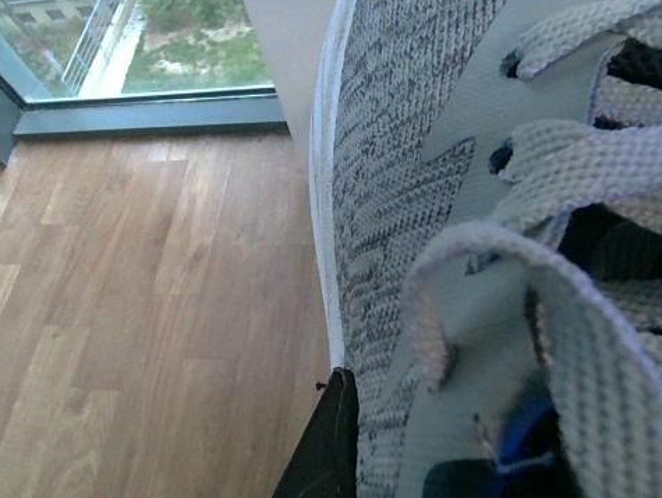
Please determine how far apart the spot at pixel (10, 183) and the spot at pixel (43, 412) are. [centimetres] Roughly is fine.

57

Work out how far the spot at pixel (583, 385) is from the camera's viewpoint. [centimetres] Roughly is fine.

6

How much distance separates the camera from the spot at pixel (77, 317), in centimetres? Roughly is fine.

99

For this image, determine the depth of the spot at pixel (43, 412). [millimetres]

904

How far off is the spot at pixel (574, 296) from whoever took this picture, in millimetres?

62

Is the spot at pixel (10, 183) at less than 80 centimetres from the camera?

no

